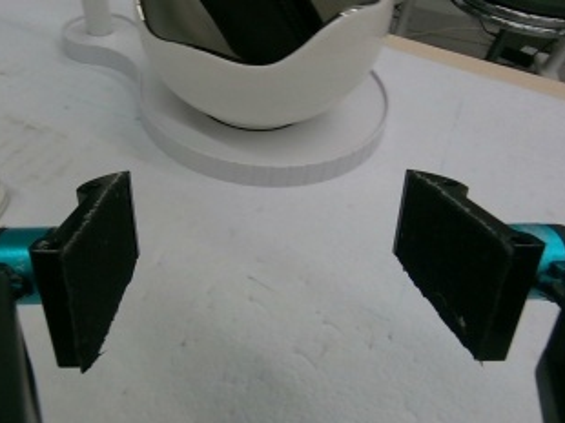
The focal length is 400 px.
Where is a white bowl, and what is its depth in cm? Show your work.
Location: (268, 95)
Edge pixels: (152, 64), (372, 64)
Span in the image = 372 - 152 = 220 px
Actual span ~ 11.2 cm
Depth = focal length * actual span / span in the image = 400 * 11.2 / 220 = 20.4 cm
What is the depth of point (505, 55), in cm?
168.3
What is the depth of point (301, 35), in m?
0.183
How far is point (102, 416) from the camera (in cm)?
14.3
